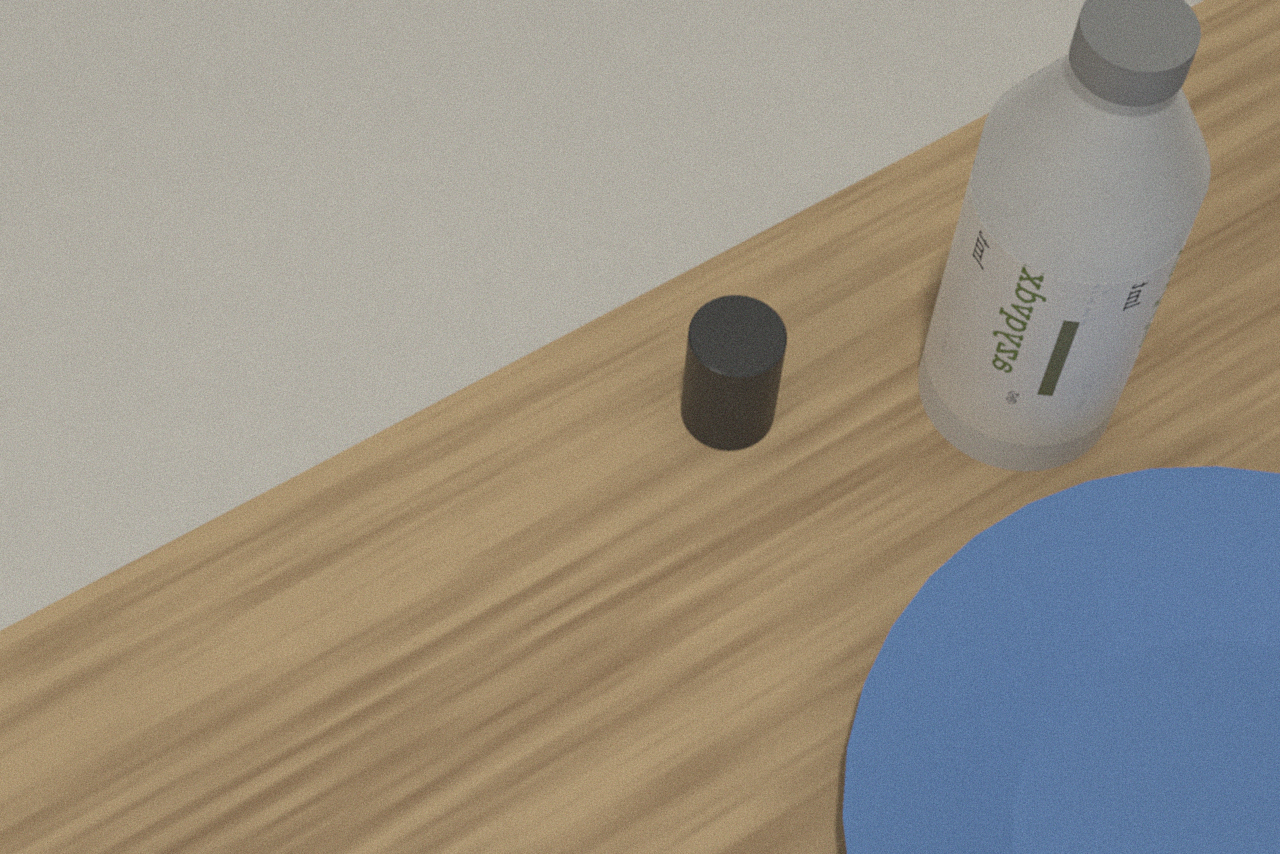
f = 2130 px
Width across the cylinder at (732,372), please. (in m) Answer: 0.028
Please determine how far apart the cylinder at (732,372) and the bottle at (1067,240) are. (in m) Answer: 0.109
